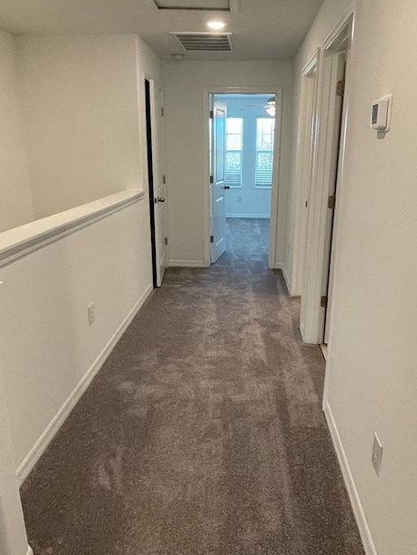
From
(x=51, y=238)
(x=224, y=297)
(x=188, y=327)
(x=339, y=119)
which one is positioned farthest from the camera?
(x=224, y=297)

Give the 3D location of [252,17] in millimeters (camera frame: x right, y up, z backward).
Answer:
(317, 1848, -2766)

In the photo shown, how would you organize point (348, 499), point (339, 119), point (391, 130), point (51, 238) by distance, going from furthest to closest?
point (339, 119) → point (51, 238) → point (348, 499) → point (391, 130)

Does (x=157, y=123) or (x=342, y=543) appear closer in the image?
(x=342, y=543)

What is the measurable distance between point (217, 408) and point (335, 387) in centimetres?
68

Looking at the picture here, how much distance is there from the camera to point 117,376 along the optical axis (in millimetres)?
2615

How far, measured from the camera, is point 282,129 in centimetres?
441

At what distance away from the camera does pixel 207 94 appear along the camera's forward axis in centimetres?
442

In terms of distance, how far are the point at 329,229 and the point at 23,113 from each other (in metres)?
2.89

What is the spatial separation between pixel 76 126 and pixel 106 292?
173 centimetres

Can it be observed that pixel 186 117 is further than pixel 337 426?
Yes

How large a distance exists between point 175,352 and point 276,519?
4.84 feet

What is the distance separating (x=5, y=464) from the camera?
4.18 ft

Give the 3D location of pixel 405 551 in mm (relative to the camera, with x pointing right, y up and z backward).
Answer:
(548, -760, -1089)

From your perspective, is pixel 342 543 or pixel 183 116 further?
pixel 183 116

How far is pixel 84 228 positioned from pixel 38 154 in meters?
1.78

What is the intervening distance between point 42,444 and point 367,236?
1764 millimetres

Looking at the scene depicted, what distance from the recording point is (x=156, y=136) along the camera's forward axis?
4.08m

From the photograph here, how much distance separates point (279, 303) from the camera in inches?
150

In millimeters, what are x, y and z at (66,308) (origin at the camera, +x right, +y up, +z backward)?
(-766, -169, -2215)

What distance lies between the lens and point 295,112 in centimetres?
398

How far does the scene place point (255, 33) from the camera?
317 centimetres

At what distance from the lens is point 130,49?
3.37 meters
